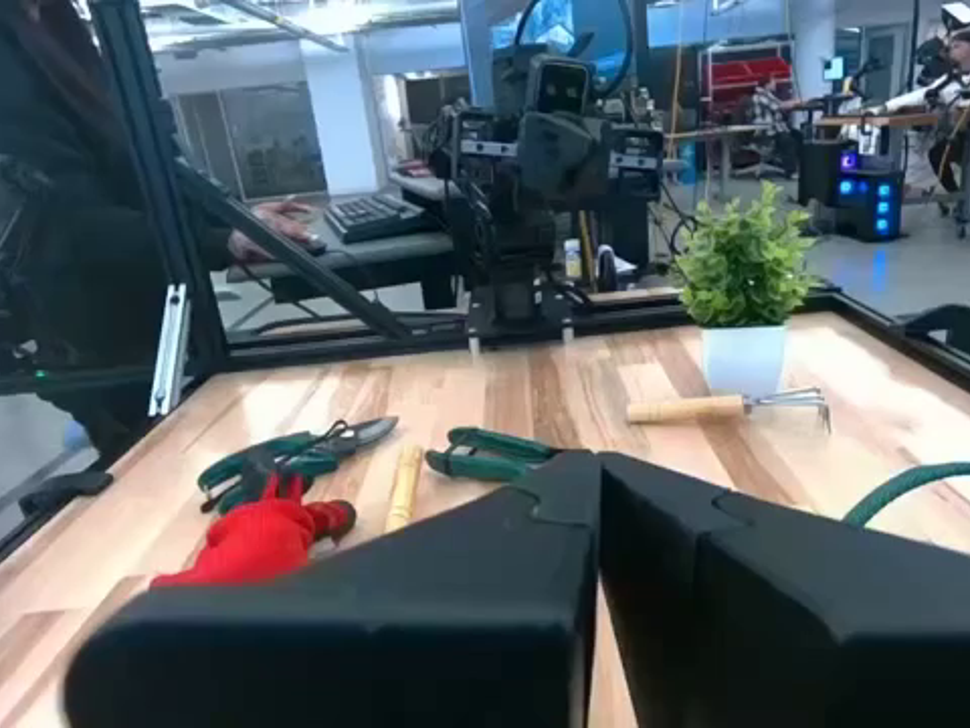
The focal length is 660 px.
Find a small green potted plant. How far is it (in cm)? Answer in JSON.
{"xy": [746, 265], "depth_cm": 50.8}
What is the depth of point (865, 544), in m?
0.061
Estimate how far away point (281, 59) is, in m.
4.223
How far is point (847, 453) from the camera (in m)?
0.467
